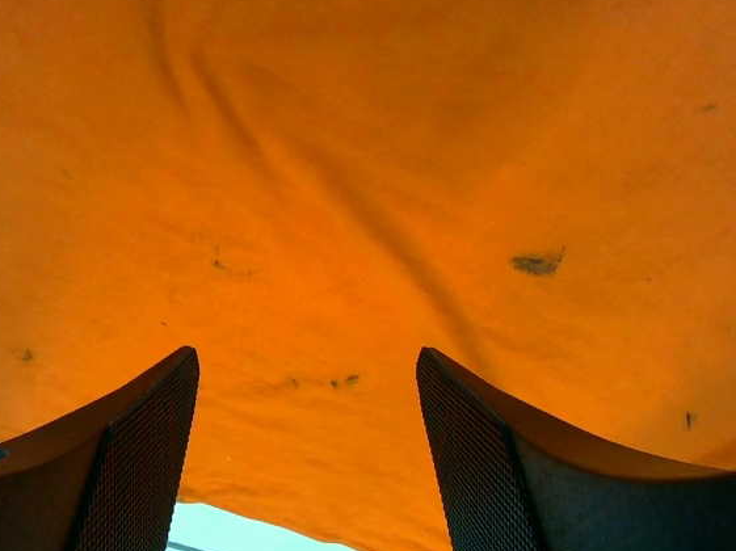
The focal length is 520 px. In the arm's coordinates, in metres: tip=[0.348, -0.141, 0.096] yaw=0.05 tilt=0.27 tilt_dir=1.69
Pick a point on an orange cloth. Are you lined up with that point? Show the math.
Orange cloth: pixel (308, 183)
Where the gripper would land: (311, 228)
Gap right in the picture ≈ -0.001 m
Gap up in the picture ≈ 0.020 m
Picture right, in the arm's axes = (cos(yaw), sin(yaw)) = (cos(0.05), sin(0.05)) = (0.999, 0.050)
Picture up, in the arm's axes = (-sin(yaw), cos(yaw)) = (-0.050, 0.999)
Move = gap right * picture right + gap up * picture up = -0.001 * (0.999, 0.050) + 0.020 * (-0.050, 0.999) = (-0.002, 0.020) m
Target = tip + move = (0.348, -0.141) + (-0.002, 0.020) = (0.346, -0.121) m
Distance to move = sqrt((-0.002)^2 + 0.020^2) = 0.02010 m
Lined up (within 0.02 m)? 0.02010 >= 0.02, so no
